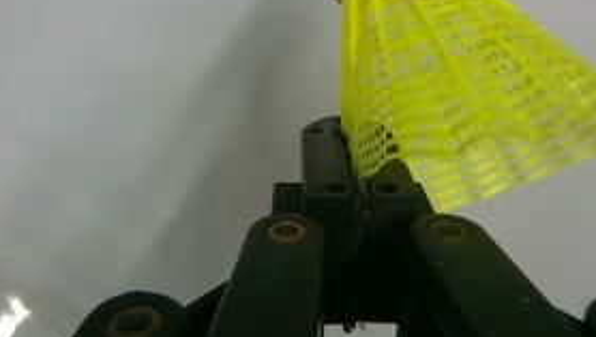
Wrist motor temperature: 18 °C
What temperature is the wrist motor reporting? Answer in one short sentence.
The wrist motor is reporting 18 °C.
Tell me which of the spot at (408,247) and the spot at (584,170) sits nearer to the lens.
spot at (408,247)
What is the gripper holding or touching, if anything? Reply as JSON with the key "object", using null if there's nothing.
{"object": "yellow shuttlecock"}
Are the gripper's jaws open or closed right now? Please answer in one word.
Closed
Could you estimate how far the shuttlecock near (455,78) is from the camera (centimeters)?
9
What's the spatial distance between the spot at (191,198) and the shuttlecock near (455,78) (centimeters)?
12
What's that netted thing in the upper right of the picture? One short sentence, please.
It is the mesh skirt of a yellow shuttlecock.
